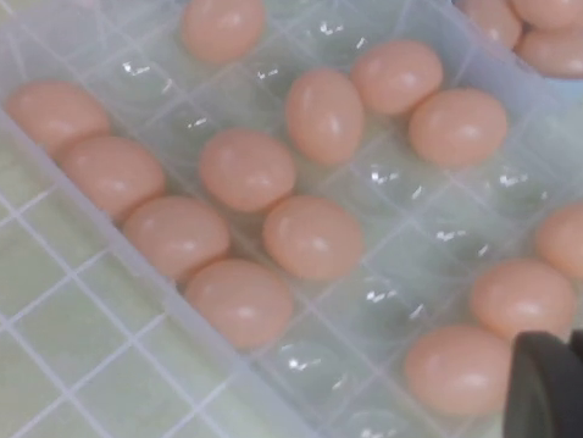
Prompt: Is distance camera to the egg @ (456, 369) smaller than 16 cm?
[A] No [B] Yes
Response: [A]

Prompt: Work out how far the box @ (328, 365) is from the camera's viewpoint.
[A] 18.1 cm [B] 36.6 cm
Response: [B]

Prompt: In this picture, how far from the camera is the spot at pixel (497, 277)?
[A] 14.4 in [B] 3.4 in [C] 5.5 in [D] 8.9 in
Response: [A]

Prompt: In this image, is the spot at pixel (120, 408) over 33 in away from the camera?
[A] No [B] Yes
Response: [A]

